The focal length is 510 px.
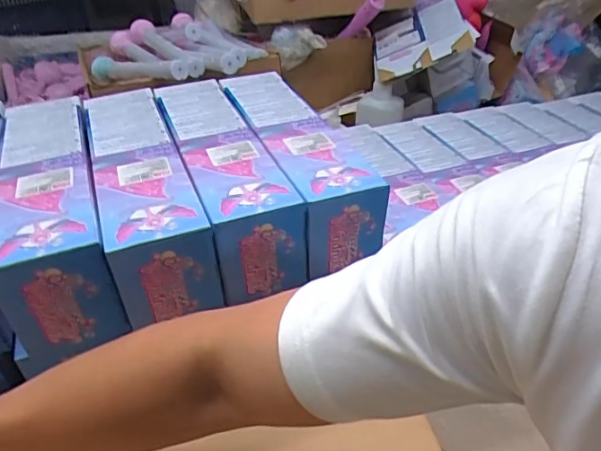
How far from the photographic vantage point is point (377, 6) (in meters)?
1.048

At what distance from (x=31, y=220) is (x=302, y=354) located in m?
0.301

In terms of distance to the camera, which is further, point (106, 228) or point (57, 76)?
point (57, 76)

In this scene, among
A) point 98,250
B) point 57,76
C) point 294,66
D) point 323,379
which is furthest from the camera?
point 57,76

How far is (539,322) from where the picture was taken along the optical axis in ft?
0.608

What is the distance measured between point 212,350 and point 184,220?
0.536ft

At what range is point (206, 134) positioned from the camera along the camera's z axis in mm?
583

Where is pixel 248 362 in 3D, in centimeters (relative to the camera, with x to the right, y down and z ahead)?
(-2.8, 7.5, 27.9)

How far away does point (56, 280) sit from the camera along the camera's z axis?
0.419m

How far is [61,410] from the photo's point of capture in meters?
0.320

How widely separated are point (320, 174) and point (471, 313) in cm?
31.5

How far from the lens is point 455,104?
4.307ft

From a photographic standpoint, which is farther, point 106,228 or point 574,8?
point 574,8

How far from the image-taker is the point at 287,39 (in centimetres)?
104.8

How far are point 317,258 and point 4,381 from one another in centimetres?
31.3

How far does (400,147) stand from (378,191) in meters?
0.352

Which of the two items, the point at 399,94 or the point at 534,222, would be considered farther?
the point at 399,94

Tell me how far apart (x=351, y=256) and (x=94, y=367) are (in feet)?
0.905

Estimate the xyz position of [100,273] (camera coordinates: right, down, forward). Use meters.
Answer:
(-0.168, 0.040, 0.431)

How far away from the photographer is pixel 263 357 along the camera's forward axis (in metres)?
0.273

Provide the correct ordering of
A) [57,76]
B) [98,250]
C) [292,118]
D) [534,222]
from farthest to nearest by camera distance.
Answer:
[57,76] → [292,118] → [98,250] → [534,222]

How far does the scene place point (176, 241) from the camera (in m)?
0.426

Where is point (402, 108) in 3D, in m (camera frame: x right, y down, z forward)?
(0.238, -0.272, 1.165)
